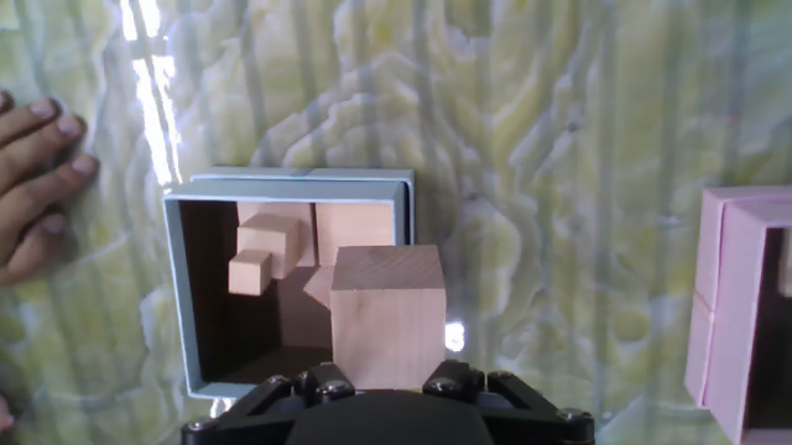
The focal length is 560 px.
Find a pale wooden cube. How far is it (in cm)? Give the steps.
Pixel: (251, 263)
Edge pixels: (250, 250), (250, 294)
Apparent span = 294 - 250 = 44 px
Actual span ~ 2.6 cm
Distance from the camera = focal length * actual span / apparent span = 560 * 2.6 / 44 = 33.1 cm
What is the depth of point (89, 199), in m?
0.44
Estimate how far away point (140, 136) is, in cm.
41.5
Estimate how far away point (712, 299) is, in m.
0.37
